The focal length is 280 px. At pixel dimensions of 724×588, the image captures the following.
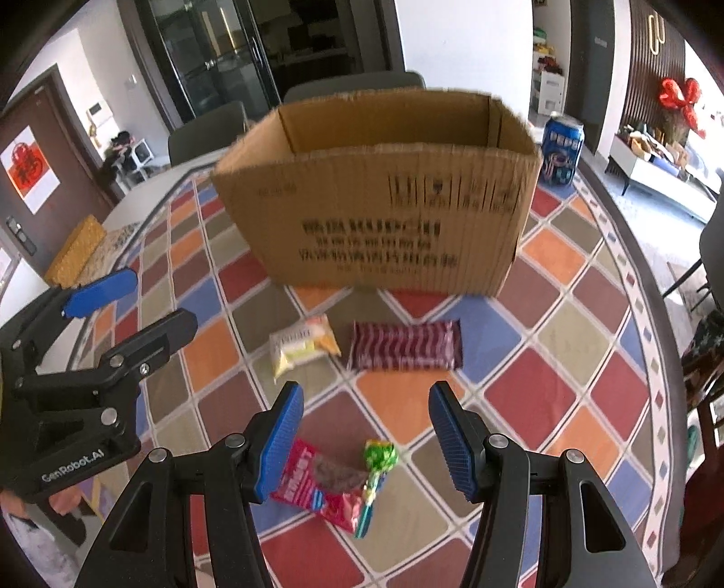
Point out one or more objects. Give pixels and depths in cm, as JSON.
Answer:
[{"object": "green lollipop", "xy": [378, 466], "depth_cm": 17.1}, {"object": "dark red striped bar", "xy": [404, 346], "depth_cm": 22.5}, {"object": "yellow snack bag", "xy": [300, 346], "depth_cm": 22.0}, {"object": "table", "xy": [564, 334], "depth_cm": 21.1}, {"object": "cardboard box", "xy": [385, 199], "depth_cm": 16.8}, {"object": "pink snack pack", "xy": [317, 480], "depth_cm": 17.3}]

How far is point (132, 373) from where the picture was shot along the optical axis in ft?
0.264

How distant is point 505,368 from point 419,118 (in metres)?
0.249

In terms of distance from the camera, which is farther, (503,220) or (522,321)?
(522,321)

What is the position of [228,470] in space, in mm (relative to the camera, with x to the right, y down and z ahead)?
(-39, 44, 62)

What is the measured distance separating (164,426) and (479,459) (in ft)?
0.997

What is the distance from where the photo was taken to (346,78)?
50.2 centimetres

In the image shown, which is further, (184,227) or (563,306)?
(184,227)

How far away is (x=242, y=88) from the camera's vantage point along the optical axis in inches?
43.88

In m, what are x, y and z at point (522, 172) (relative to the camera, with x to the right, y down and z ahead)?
(0.088, -0.079, 0.126)

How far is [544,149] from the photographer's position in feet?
0.958

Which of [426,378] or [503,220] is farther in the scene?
[426,378]

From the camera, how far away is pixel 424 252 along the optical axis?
205mm

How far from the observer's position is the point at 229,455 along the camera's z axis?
68 millimetres

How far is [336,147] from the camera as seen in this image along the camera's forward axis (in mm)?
273

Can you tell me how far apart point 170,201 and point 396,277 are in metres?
0.615

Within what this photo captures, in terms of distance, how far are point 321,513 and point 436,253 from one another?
0.209 metres

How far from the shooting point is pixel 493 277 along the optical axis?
213 mm
